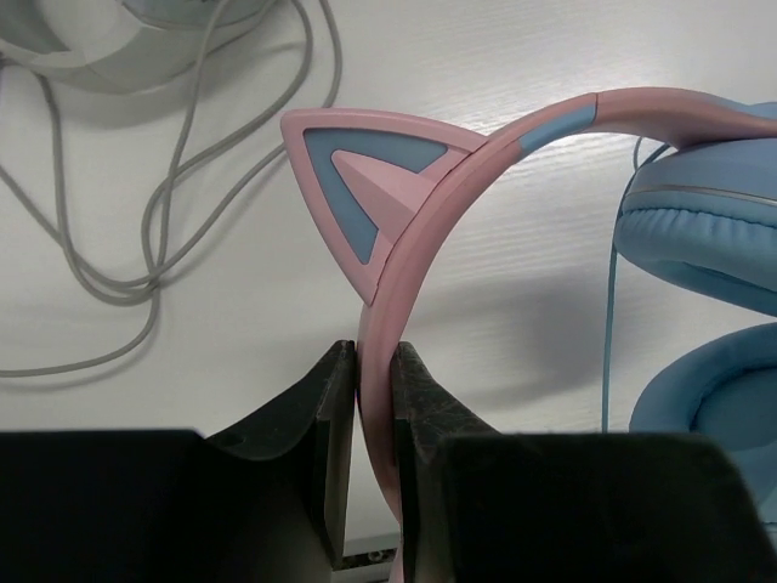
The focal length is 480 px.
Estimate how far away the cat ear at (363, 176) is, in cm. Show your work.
Real size ~ 4.0 cm
Edges: (281, 118), (415, 213)
Apparent size = sqrt((415 - 281)**2 + (213 - 118)**2) = 164 px
Distance = focal length * real size / apparent size = 480 * 4.0 / 164 = 11.7 cm
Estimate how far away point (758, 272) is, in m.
0.12
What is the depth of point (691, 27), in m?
0.27
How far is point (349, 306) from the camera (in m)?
0.28
